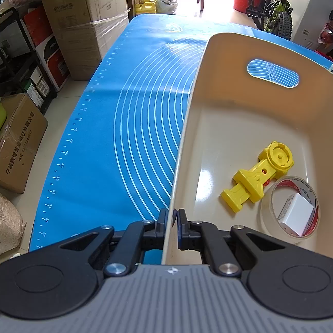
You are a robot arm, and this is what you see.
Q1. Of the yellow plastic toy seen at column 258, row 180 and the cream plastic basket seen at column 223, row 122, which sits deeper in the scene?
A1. The cream plastic basket

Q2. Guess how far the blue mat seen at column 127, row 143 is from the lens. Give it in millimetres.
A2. About 258 mm

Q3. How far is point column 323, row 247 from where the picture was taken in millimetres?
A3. About 166 mm

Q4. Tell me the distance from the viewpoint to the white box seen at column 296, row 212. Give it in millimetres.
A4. About 191 mm

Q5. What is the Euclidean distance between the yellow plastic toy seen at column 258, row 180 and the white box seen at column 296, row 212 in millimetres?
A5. About 67 mm

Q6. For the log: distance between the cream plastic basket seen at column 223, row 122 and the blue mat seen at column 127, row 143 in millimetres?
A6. About 141 mm

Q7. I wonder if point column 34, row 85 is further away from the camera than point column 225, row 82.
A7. Yes

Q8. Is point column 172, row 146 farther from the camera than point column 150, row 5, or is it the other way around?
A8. Point column 150, row 5

